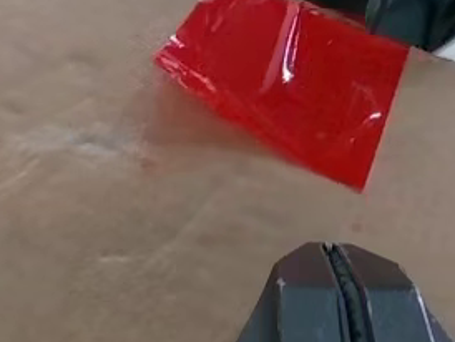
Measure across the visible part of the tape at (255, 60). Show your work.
Physical size ≈ 4.6 cm
Edge pixels: (179, 25), (385, 121)
Size in the image = sqrt((385 - 179)^2 + (121 - 25)^2) = 227 px
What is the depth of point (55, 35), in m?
0.128
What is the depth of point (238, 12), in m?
0.137
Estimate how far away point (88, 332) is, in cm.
9.5
